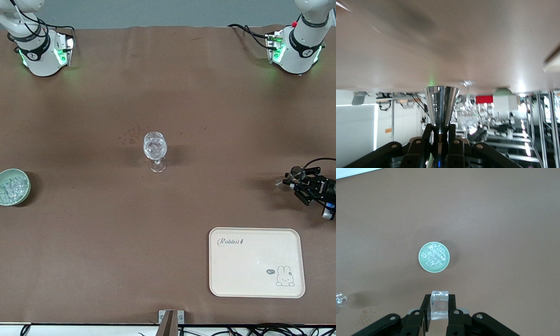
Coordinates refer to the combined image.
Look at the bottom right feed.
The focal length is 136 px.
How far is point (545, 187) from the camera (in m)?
0.595
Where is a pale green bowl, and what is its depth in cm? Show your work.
Pixel: (422, 259)
Endpoints: (418, 257), (449, 257)
Apparent size = 449 - 418 = 31 px
Physical size: about 13.6 cm
Depth = focal length * physical size / apparent size = 136 * 13.6 / 31 = 59.7 cm
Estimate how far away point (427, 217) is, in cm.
61.5
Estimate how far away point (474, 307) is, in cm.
66.0
